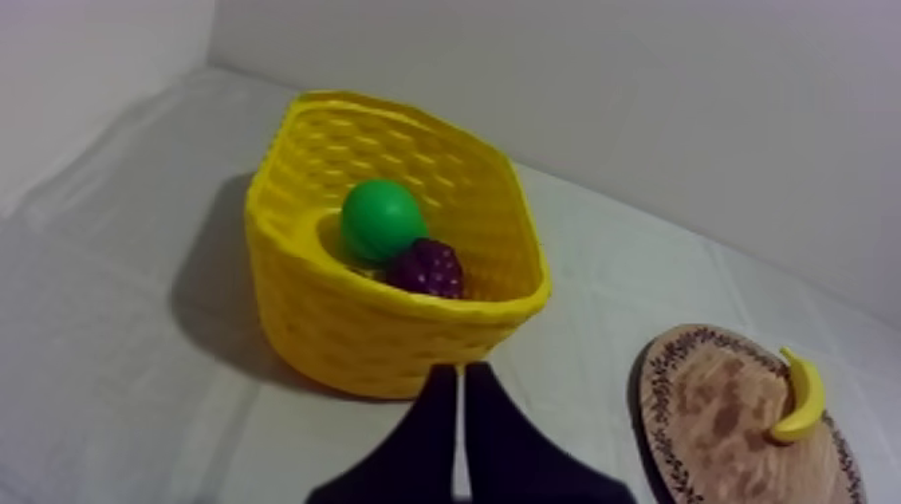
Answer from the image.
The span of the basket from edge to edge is one hundred sixty-one millimetres.
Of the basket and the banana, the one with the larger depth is the banana.
